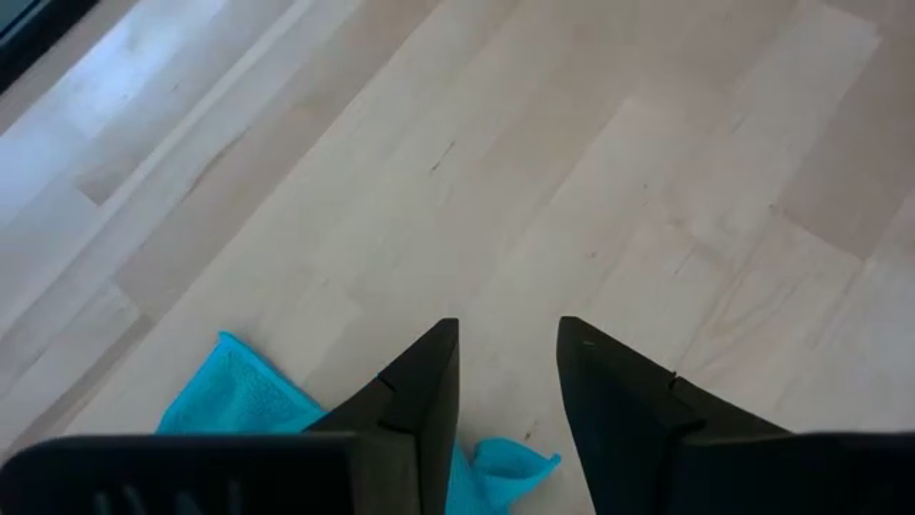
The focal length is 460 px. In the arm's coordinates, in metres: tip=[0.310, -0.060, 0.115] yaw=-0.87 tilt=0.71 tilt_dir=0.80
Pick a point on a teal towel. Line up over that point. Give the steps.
Teal towel: pixel (239, 399)
Where the gripper would land: (506, 390)
Offset right in the picture ~ -0.139 m
Offset up in the picture ~ -0.004 m
Picture right, in the arm's axes = (cos(yaw), sin(yaw)) = (cos(-0.87), sin(-0.87)) = (0.645, -0.764)
Picture up, in the arm's axes = (-sin(yaw), cos(yaw)) = (0.764, 0.645)
Move = offset right * picture right + offset up * picture up = -0.139 * (0.645, -0.764) + (-0.004) * (0.764, 0.645) = (-0.093, 0.104) m
New position = tip + move = (0.310, -0.060) + (-0.093, 0.104) = (0.217, 0.044) m
Length of the move = sqrt((-0.093)**2 + 0.104**2) = 0.140 m
Lined up before the move (within 0.02 m)? 0.140 >= 0.02, so no
